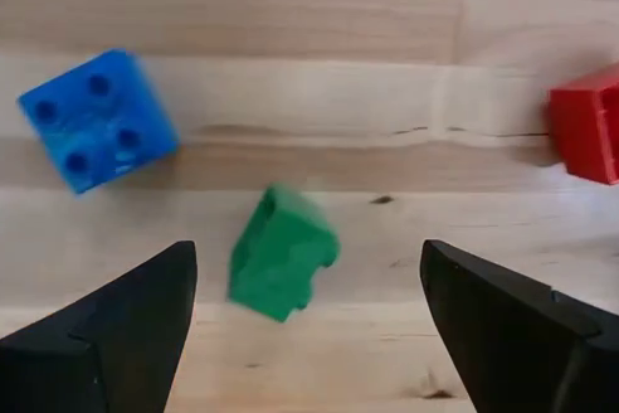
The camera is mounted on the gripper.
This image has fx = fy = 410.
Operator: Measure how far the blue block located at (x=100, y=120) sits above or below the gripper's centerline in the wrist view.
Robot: 3.4 cm up
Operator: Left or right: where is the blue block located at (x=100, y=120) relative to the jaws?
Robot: Left
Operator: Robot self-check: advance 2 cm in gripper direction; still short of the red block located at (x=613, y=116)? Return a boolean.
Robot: True
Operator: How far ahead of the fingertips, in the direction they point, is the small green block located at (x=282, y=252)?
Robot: 0.7 cm
